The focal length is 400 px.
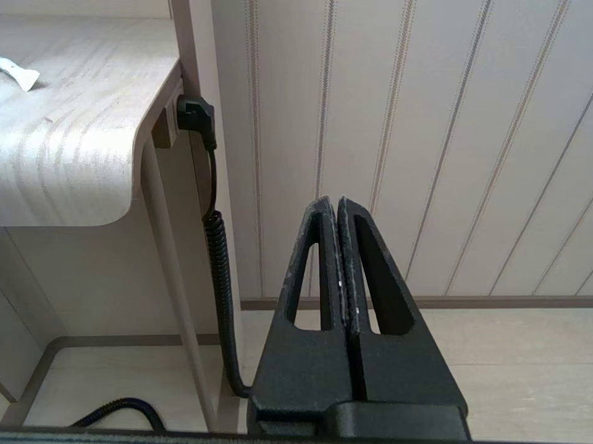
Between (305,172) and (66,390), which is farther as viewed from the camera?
(66,390)

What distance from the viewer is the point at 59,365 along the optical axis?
1191 mm

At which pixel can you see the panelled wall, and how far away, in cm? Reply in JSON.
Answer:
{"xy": [459, 147], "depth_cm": 80.6}

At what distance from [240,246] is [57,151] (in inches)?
28.99

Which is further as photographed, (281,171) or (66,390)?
(66,390)

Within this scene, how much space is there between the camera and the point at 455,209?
3.008ft

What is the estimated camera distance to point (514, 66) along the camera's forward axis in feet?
2.248

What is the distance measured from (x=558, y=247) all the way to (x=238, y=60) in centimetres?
88.7

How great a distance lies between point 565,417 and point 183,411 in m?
0.936

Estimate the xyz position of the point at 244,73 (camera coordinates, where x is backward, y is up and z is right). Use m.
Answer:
(-0.713, 0.267, -0.093)

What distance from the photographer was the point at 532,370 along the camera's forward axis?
0.945 metres

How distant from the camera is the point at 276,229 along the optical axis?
3.235ft

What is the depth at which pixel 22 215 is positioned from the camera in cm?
30.4

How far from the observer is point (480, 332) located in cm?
102.7

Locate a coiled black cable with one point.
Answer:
(218, 259)

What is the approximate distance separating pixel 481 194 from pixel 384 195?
0.218 metres

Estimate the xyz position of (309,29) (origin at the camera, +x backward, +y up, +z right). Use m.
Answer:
(-0.661, 0.320, 0.022)

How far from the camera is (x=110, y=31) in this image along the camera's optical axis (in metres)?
0.519

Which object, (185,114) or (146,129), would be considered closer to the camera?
(146,129)
